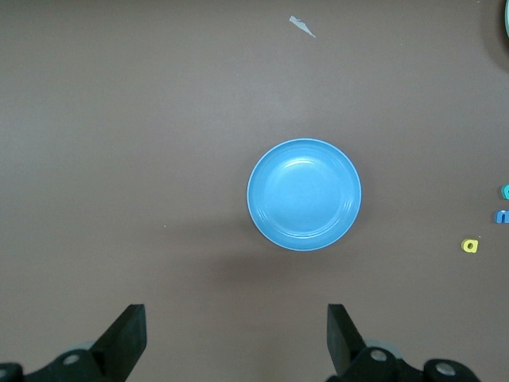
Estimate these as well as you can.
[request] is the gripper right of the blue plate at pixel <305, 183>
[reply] No
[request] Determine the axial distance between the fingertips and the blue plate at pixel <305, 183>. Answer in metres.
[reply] 0.393
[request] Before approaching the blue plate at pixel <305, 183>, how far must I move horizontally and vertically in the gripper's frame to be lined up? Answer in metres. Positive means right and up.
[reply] [0.095, 0.048]
